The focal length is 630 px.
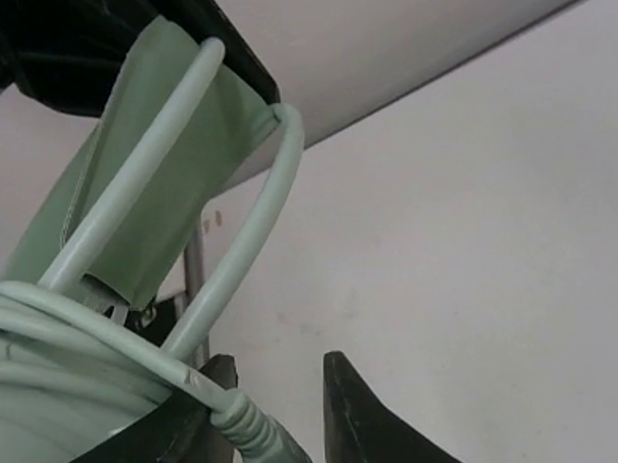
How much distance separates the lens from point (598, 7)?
72.8 centimetres

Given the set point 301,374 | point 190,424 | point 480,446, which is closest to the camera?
point 190,424

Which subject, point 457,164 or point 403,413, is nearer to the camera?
point 403,413

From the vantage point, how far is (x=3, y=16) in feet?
0.65

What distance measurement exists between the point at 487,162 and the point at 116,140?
558mm

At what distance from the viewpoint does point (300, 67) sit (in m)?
0.83

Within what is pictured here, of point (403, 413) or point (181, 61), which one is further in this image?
point (403, 413)

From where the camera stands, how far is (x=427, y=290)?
0.59m

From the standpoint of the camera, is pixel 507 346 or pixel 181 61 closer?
pixel 181 61

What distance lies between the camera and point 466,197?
640 mm

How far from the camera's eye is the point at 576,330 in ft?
1.63

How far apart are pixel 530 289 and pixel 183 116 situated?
1.496 feet

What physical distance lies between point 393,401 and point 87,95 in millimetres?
394

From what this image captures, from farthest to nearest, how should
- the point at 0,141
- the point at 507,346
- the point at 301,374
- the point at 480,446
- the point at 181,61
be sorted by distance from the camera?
the point at 0,141, the point at 301,374, the point at 507,346, the point at 480,446, the point at 181,61

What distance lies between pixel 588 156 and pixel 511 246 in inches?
4.67

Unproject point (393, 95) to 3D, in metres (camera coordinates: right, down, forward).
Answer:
(0.118, -0.187, 0.893)

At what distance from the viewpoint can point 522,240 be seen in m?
0.57

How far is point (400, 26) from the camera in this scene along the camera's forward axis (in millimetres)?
825

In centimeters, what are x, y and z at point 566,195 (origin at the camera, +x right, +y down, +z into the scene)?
(23.7, -3.2, 58.3)

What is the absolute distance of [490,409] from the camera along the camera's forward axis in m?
0.48

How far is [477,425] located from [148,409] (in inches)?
16.43

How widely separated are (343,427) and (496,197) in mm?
558

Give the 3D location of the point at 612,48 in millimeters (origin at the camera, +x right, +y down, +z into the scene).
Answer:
(319, -192, 676)
